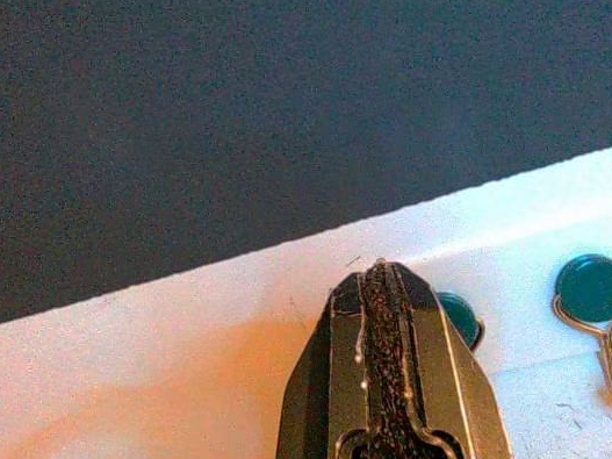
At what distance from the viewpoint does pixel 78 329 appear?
0.475 ft

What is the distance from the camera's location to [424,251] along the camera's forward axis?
5.07 inches

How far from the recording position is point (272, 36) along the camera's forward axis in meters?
0.14

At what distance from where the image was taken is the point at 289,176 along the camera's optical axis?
5.43 inches

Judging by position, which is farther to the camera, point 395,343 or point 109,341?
point 109,341

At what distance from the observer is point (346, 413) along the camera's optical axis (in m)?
0.07

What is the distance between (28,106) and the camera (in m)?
0.14

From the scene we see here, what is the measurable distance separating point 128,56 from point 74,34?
0.02 metres

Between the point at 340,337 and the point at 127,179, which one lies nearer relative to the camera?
the point at 340,337

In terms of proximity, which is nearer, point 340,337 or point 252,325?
point 340,337

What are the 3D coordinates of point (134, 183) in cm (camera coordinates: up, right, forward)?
(1.4, -5.0, 14.1)

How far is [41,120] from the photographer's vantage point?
0.14 metres

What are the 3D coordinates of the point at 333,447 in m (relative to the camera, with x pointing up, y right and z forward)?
(-0.030, 0.004, 0.064)

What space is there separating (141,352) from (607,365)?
0.424 feet

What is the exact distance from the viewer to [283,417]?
7.2 centimetres

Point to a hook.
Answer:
(460, 321)

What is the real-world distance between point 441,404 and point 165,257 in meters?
0.10
